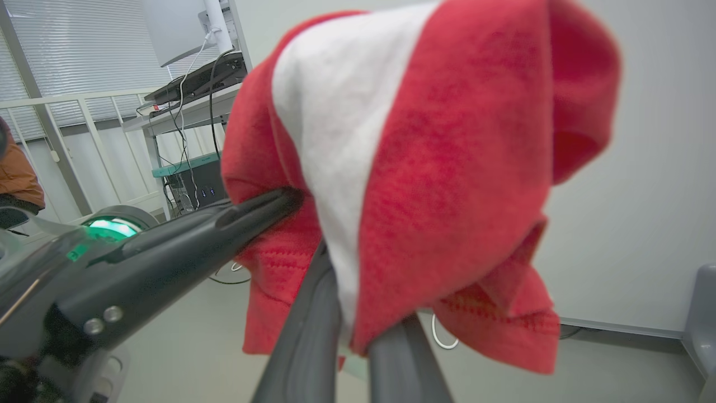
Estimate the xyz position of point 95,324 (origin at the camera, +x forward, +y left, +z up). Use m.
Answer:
(0.076, 0.075, -0.036)

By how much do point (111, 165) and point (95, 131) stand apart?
0.28m

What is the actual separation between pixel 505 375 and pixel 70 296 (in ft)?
2.52

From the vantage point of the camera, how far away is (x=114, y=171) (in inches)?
84.76

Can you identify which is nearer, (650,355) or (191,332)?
(650,355)

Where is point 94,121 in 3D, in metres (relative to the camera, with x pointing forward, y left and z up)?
(2.056, 2.037, 0.617)

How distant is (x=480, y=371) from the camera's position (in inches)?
24.60

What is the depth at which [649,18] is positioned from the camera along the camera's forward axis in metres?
0.38

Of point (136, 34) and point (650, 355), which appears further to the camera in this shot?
point (136, 34)

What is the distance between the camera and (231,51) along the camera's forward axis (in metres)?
0.89

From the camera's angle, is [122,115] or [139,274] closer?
[139,274]

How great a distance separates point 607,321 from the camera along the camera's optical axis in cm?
57.5

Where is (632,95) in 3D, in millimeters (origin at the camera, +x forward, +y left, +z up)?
(427, -456, 172)

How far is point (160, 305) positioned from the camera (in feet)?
0.28

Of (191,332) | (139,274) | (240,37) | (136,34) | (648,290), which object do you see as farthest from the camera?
(136,34)

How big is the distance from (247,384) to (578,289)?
0.84m

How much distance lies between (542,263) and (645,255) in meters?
0.18

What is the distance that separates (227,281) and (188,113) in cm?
76.2

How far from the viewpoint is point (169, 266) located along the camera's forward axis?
0.286ft

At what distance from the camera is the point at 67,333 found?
7.3cm

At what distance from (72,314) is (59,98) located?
2670 millimetres

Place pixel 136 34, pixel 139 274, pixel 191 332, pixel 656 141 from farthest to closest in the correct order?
pixel 136 34 → pixel 191 332 → pixel 656 141 → pixel 139 274

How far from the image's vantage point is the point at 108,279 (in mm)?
79
